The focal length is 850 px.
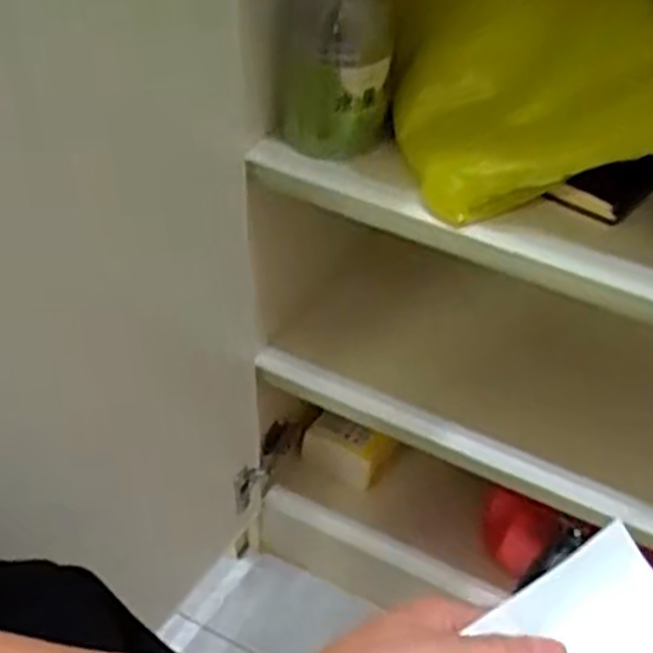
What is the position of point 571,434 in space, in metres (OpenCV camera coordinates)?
(0.237, 0.106, 0.812)

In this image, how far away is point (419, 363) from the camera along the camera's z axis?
817 millimetres

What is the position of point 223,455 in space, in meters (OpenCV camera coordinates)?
(-0.103, 0.131, 0.844)

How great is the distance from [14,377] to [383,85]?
0.384 m

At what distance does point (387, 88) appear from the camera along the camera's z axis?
648mm

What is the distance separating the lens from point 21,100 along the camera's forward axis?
46.5cm

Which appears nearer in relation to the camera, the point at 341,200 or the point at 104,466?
the point at 341,200

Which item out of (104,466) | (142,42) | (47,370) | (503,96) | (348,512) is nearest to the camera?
(142,42)

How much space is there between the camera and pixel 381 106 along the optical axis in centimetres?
65.5

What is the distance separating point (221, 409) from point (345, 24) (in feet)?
1.184

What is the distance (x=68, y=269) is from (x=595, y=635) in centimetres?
47.4

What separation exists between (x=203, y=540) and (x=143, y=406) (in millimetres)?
179

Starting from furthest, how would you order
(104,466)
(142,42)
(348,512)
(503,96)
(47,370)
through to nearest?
(348,512), (104,466), (47,370), (503,96), (142,42)

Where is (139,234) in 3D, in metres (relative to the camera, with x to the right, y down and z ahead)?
(-0.136, -0.062, 0.641)

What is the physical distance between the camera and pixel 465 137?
624mm

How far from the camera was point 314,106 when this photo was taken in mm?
655

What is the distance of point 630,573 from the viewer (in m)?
0.345

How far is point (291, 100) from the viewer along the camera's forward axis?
0.660 meters

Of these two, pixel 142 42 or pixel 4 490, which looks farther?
pixel 4 490

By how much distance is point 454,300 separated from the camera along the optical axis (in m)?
0.766

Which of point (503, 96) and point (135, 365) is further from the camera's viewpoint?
point (135, 365)

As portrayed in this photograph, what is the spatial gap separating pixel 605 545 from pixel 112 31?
316 millimetres

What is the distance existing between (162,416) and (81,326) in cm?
13.0
